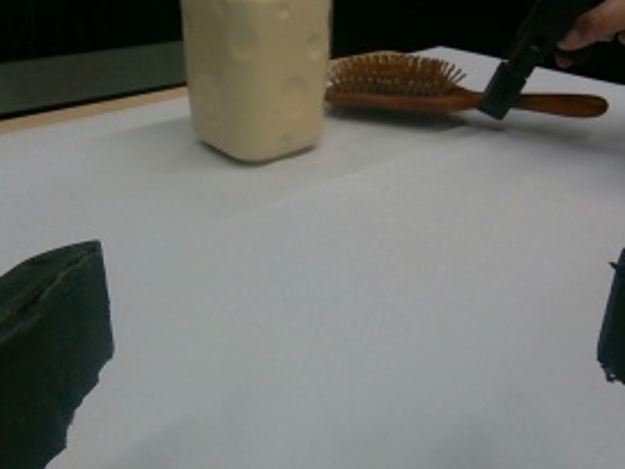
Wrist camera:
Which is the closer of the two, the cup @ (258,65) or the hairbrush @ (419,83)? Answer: the cup
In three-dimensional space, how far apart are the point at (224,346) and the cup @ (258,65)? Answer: 19.1 centimeters
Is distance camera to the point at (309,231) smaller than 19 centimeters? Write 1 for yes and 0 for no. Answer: 0
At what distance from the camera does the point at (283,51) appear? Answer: 32.3 centimeters
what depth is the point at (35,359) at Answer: 6.8 centimeters
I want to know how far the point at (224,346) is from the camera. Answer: 20.2 centimeters
